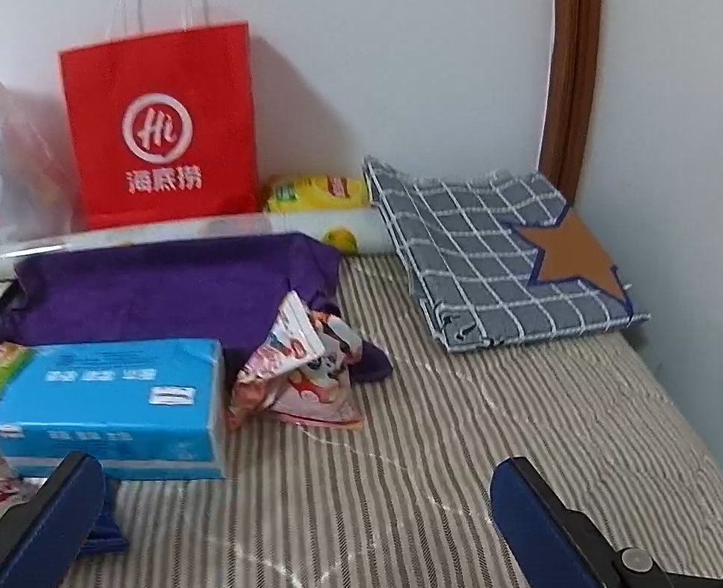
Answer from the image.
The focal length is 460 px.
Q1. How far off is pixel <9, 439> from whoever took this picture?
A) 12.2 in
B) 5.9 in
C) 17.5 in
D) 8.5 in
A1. D)

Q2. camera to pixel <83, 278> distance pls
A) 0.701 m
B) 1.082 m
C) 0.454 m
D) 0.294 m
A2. C)

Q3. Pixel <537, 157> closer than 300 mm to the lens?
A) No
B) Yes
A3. A)

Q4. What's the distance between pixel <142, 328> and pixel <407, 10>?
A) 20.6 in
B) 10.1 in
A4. A)

